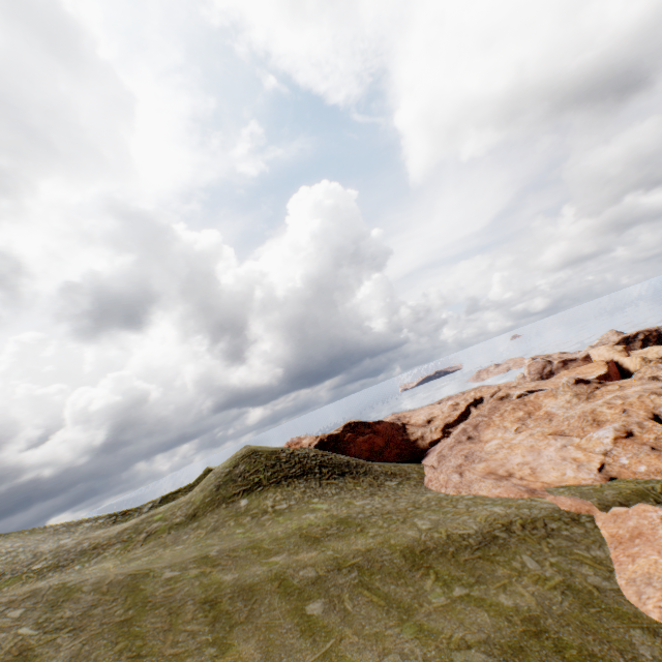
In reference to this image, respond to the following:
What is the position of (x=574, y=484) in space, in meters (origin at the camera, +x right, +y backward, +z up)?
(18.46, -25.08, -11.64)

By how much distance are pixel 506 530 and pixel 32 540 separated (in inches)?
2149

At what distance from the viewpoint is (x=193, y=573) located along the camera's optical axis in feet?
57.5

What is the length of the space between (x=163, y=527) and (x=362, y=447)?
2926 cm

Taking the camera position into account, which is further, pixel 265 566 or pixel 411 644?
pixel 265 566

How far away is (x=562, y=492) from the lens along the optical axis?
23.6 metres

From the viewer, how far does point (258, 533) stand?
969 inches

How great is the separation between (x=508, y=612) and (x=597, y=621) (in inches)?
109

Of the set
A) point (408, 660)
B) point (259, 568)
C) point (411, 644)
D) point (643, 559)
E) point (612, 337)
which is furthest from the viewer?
point (612, 337)

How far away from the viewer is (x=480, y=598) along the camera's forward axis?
1332cm

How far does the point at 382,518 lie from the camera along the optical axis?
23.9 metres

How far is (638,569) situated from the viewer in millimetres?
13453

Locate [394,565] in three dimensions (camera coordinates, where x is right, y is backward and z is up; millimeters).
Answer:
(3141, -16344, -11568)

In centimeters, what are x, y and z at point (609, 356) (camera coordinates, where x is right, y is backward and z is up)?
(5748, -6825, -523)

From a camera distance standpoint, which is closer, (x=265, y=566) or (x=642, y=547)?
(x=642, y=547)

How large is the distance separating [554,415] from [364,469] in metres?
26.4

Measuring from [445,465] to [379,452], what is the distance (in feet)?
62.0

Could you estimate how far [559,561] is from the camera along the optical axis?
15469 millimetres

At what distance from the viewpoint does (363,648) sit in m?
11.0

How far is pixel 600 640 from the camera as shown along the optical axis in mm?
10477

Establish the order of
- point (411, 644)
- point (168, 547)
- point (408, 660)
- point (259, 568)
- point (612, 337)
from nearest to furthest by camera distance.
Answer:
1. point (408, 660)
2. point (411, 644)
3. point (259, 568)
4. point (168, 547)
5. point (612, 337)

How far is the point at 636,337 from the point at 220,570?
95.1m

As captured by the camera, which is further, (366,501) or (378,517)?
(366,501)
